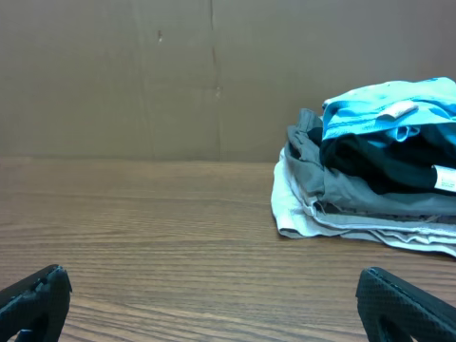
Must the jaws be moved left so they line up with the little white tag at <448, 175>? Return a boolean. False
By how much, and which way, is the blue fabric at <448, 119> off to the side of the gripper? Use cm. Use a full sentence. The left-right offset of the blue fabric at <448, 119> with respect to the end effector is 27.1 centimetres to the right.
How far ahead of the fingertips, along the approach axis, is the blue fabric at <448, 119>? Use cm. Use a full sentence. Measured along the approach axis, the fingertips are short of the blue fabric at <448, 119> by 27.5 centimetres.
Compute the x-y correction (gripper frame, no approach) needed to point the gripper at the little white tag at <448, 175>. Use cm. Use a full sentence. The gripper should go 28.0 centimetres to the right and 8.6 centimetres down.
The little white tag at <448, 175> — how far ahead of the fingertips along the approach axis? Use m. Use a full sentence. The remaining forward travel before the fingers are even with the little white tag at <448, 175> is 0.259 metres.
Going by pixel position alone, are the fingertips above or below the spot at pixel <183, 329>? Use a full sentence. In the shot, the fingertips are above the spot at pixel <183, 329>.
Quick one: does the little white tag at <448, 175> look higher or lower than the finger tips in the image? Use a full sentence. The little white tag at <448, 175> is higher in the image.
